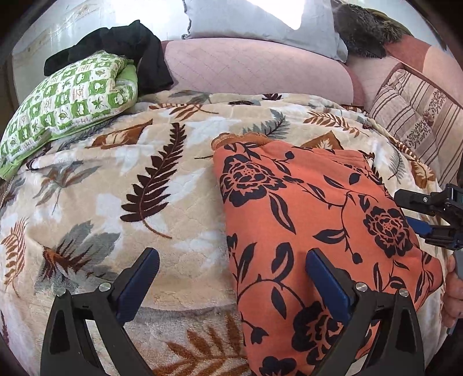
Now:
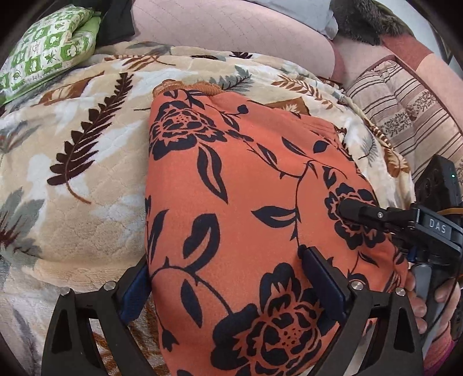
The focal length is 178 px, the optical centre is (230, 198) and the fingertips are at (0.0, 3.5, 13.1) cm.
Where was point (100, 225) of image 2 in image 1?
[183, 255]
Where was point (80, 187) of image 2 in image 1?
[158, 225]
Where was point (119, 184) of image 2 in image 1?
[197, 222]
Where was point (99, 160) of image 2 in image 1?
[173, 203]
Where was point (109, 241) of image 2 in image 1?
[192, 267]
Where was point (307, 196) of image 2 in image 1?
[350, 219]
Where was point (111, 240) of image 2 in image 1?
[195, 267]
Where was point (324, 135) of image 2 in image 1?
[356, 165]
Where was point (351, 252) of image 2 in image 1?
[388, 260]
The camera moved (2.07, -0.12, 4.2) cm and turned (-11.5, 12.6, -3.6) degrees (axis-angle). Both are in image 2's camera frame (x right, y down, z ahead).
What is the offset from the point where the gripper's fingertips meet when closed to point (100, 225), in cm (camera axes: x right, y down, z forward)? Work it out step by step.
In image 1: (183, 255)
Lens distortion: too large to triangulate
Depth by eye ~ 11.3 cm
Right of the camera ~ -10.4 cm
Down from the camera ~ 2.1 cm
From the fingertips = (right, down, depth) - fingertips = (-10.4, 2.1, 11.3) - (0.0, 3.5, 13.1) = (-10.4, -1.4, -1.8) cm
Would the fingertips close on that exact spot? no
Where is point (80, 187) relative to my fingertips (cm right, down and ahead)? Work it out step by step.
In image 1: (158, 225)
Lens distortion: too large to triangulate
Depth by eye ~ 12.0 cm
Right of the camera ~ -13.8 cm
Down from the camera ~ -1.0 cm
From the fingertips = (right, down, depth) - fingertips = (-13.8, -1.0, 12.0) - (0.0, 3.5, 13.1) = (-13.8, -4.5, -1.1) cm
Would the fingertips close on that exact spot? no
